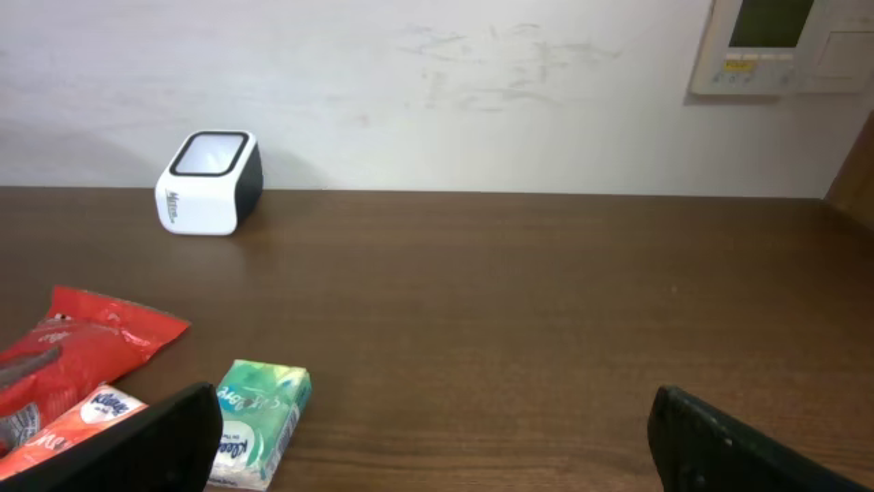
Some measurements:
| fingertips → the packet @ (265, 390) | 218mm |
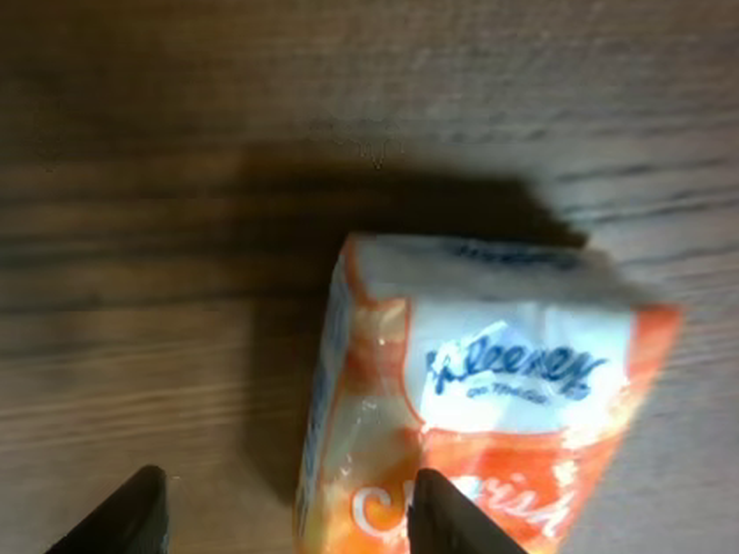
| fingertips → the cream plastic snack bag @ (493, 349) | 42mm |
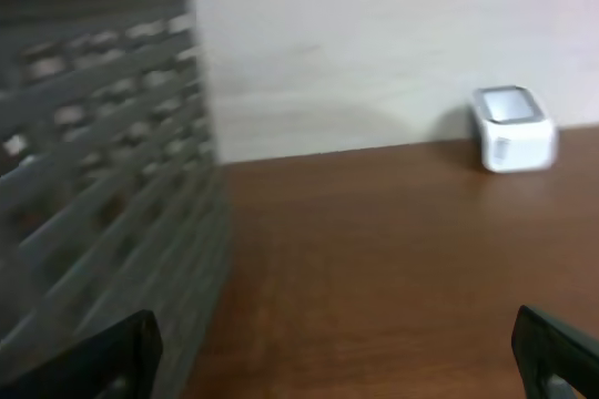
| fingertips → the grey basket @ (105, 206) | 139mm |
